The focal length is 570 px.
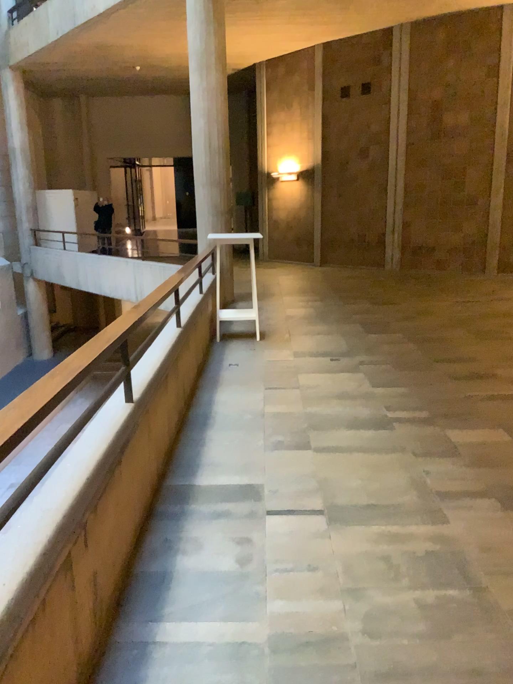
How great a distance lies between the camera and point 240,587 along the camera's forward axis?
2328 millimetres

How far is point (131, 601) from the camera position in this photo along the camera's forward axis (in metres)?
2.25

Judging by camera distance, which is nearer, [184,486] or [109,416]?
[109,416]

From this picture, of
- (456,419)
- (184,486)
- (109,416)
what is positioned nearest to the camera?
(109,416)

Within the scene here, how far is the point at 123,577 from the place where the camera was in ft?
7.79

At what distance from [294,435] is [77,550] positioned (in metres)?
2.11

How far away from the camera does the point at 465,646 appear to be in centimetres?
200

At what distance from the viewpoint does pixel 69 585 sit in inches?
69.8

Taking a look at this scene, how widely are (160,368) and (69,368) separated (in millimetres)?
1446

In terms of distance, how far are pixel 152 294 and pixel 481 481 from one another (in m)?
2.17

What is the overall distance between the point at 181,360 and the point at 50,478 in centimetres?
217

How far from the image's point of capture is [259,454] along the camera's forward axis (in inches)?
140

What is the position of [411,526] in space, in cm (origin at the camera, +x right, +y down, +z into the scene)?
(75, 92, 273)

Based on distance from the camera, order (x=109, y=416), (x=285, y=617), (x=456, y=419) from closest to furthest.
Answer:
(x=285, y=617)
(x=109, y=416)
(x=456, y=419)

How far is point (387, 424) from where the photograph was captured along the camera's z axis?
394cm

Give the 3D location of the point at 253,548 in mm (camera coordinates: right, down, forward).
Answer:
(-7, 976, 2598)

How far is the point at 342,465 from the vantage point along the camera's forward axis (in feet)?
11.1

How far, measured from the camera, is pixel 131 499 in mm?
2656

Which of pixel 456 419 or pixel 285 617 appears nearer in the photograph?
pixel 285 617

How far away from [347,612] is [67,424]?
128cm

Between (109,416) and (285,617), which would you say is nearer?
(285,617)

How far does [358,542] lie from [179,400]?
1.82 metres

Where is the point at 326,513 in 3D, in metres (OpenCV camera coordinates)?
(0.36, 0.90, 2.87)
